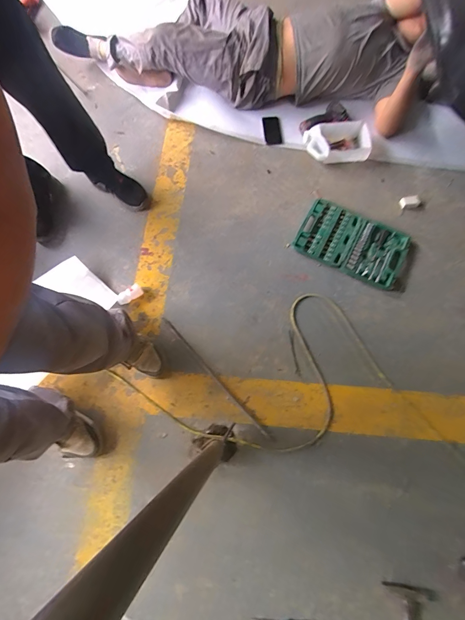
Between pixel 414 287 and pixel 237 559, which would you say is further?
pixel 414 287

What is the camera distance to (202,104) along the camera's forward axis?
1362 mm

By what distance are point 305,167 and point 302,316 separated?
0.624 meters

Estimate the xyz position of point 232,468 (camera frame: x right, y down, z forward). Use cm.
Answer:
(0.0, 47.1, 89.5)

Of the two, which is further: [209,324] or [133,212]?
[133,212]

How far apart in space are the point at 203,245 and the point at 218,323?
0.304 meters

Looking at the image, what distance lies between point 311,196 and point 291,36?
0.614m

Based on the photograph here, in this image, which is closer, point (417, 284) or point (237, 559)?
point (237, 559)

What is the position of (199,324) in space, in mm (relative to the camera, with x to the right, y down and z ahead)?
(-115, 51, 1052)

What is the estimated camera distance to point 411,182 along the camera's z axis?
47.22 inches

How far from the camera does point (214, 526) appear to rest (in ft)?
2.774

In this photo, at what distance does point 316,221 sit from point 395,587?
1.140 m

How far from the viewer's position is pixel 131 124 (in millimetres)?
1324

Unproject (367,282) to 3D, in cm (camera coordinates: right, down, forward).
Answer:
(48.0, -9.8, 107.2)

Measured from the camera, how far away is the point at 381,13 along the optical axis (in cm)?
119.4

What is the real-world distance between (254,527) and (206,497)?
0.156 m

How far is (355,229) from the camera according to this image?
1134 mm

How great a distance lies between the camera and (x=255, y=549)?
2.728 ft

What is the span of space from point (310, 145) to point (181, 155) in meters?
0.527

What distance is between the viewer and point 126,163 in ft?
4.145

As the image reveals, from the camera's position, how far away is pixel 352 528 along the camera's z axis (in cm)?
84.8
